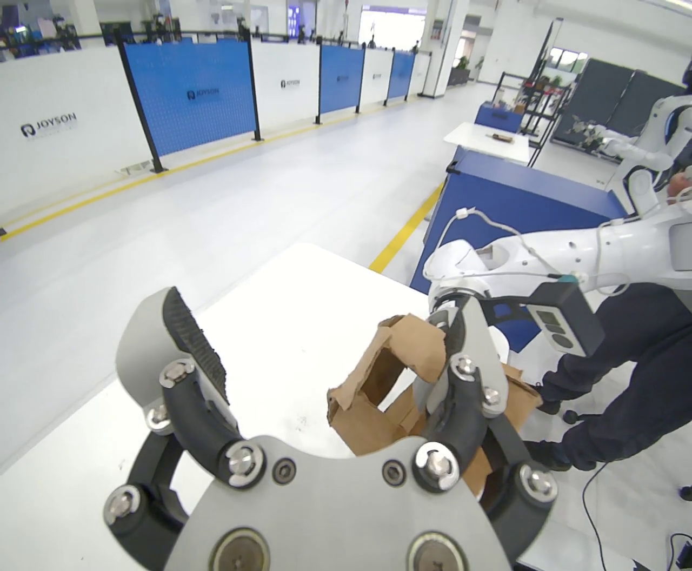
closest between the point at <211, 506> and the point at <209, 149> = the point at <211, 506>
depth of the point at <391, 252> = 1.84 m
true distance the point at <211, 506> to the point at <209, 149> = 3.67 m
